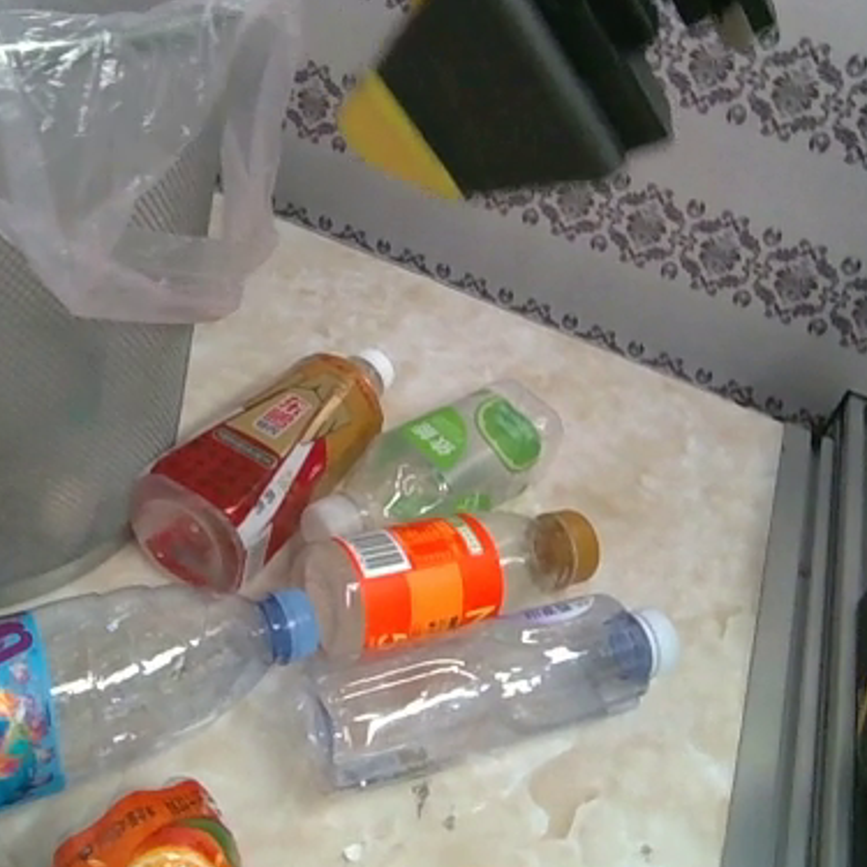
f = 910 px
Measuring in pixels up from the bottom edge of the photo, is the blue-capped bottle at (398,715) at a greater height than the orange bottle at (218,502)?
No.
To push the orange bottle at (218,502) away from the gripper, which side of it should your hand go on, left or right, as seen from the camera?
Right.
If the gripper ignored the item closer to the image's top edge, which of the orange bottle at (218,502) or the blue-capped bottle at (398,715) would it pick?
The blue-capped bottle.
If the arm was aimed at the blue-capped bottle at (398,715) but stopped at the orange bottle at (218,502), on which side of its target did it miss, right or left?
Left.
